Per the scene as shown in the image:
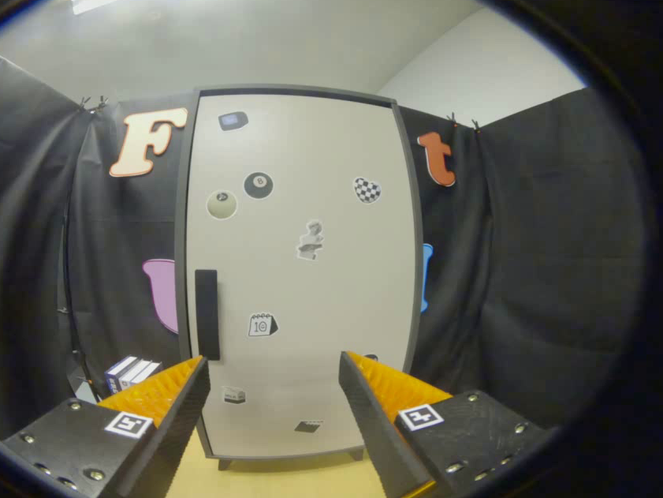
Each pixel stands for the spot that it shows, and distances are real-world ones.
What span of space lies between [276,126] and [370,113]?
168 millimetres

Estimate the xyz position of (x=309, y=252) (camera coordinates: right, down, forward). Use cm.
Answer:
(-3.0, 0.6, 35.2)

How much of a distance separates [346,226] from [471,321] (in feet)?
2.795

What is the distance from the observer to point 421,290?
1.268 feet

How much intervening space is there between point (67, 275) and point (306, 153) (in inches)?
37.21

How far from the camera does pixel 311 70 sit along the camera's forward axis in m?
1.625

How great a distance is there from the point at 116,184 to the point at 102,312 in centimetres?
52.7

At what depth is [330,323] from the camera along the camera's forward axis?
1.171ft

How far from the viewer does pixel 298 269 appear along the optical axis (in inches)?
13.69

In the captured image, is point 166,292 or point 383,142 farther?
point 166,292

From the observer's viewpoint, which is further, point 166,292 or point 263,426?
point 166,292

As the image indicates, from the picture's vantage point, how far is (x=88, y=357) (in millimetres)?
550

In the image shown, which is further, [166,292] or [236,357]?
[166,292]

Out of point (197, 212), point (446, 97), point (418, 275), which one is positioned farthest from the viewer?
point (446, 97)

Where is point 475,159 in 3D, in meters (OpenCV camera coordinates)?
(0.638, -0.429, 0.916)

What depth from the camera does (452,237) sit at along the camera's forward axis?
0.888 metres

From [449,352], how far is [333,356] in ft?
2.533

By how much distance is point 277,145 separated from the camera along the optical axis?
34.7 cm

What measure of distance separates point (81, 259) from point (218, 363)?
0.751 meters

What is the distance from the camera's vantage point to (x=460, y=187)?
2.953ft

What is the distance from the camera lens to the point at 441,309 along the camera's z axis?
0.870 m

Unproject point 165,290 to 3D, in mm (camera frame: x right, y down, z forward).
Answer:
(-499, 144, 663)

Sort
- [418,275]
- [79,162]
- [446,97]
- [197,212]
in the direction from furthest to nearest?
[446,97]
[79,162]
[418,275]
[197,212]
